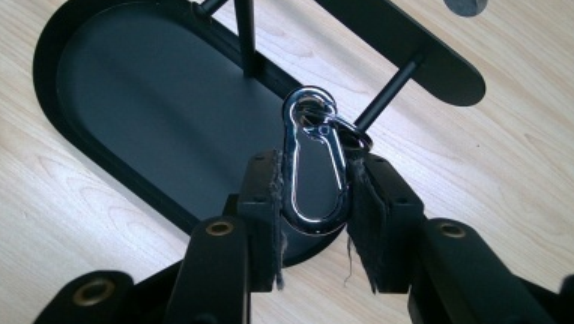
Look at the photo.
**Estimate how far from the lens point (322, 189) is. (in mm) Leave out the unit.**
298

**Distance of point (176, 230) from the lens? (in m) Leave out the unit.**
0.285

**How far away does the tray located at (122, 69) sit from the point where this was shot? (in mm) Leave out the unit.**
298

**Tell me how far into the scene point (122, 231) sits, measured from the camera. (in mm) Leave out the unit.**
282

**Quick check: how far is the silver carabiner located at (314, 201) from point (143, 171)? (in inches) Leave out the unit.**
6.1

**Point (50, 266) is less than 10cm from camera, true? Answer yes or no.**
no

